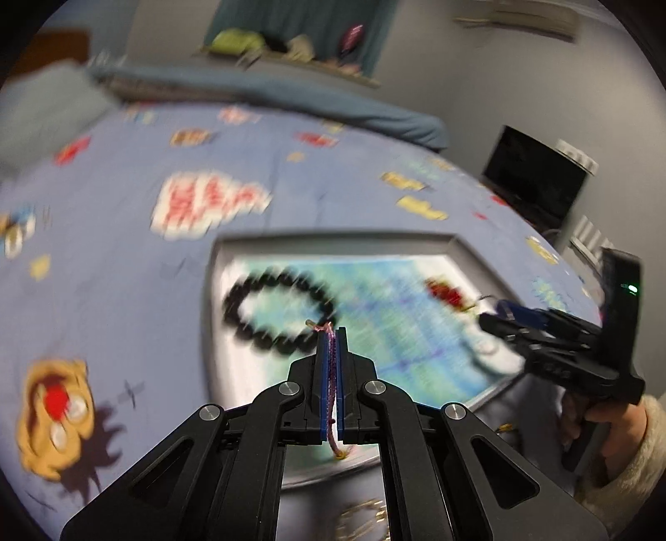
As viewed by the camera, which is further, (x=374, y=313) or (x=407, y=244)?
(x=407, y=244)

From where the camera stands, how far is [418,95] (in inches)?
76.67

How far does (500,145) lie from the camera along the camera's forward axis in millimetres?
1322

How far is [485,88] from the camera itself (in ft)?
4.797

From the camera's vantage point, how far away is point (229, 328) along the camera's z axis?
6.61 inches

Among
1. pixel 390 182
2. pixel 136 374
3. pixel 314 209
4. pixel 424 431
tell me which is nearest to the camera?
pixel 424 431

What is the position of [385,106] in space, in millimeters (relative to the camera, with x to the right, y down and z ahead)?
(253, -811, 1030)

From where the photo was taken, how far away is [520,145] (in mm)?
1173

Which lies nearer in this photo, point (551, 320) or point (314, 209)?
point (551, 320)

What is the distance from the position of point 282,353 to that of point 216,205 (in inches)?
7.90

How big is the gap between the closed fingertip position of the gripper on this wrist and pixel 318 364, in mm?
40

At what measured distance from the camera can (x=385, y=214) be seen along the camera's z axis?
383 millimetres

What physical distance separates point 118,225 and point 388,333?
0.294 meters

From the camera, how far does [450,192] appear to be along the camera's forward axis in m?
0.623

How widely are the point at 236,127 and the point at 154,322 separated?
1.984 feet

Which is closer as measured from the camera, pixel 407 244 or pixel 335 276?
pixel 335 276

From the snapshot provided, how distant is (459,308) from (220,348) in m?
0.234

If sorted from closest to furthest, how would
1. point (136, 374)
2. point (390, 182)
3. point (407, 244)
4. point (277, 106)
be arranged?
point (136, 374)
point (407, 244)
point (390, 182)
point (277, 106)

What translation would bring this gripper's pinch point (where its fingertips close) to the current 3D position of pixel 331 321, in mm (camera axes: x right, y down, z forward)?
(-1, 2, 68)

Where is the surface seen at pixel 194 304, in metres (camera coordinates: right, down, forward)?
(-0.105, 0.022, 0.173)

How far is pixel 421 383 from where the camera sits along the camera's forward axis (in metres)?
0.176

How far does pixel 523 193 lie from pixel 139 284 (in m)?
1.805

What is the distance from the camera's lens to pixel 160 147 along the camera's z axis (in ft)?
1.204

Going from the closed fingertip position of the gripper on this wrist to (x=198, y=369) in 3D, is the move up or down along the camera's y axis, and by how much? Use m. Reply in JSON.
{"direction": "down", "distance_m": 0.025}

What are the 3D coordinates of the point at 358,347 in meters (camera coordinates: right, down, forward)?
(0.019, 0.055, 0.189)

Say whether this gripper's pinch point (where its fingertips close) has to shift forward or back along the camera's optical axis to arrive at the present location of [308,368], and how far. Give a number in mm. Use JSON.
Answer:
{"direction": "back", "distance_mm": 40}

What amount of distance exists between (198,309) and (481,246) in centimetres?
44.3
